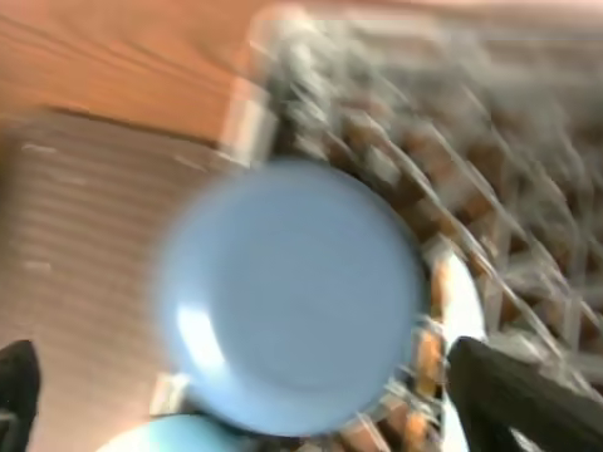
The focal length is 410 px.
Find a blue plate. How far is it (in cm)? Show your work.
Location: (293, 288)
Edge pixels: (225, 181), (356, 412)
Size in the image = sqrt((356 - 225)^2 + (412 - 181)^2) = 266 px
True size: about 17.3 cm
Distance = focal length * true size / size in the image = 410 * 17.3 / 266 = 26.7 cm
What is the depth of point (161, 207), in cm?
41.1
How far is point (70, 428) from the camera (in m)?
0.379
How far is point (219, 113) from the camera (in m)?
0.426
